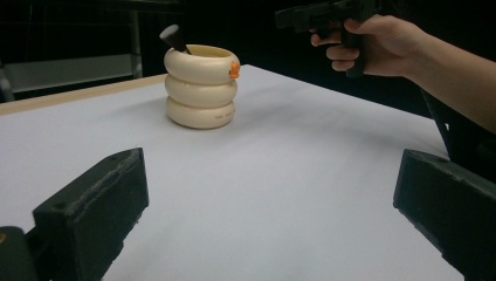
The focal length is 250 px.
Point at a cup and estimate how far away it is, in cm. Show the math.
Location: (204, 72)
Edge pixels: (165, 86), (236, 86)
Size in the image = 236 - 165 = 71 px
Actual size ≈ 9.7 cm
Distance from the camera = focal length × actual size / size in the image = 250 × 9.7 / 71 = 34.2 cm
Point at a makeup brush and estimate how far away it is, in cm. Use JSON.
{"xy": [171, 35], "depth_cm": 31.0}
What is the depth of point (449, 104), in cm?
34.7
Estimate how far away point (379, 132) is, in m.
0.439
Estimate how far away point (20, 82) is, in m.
1.413
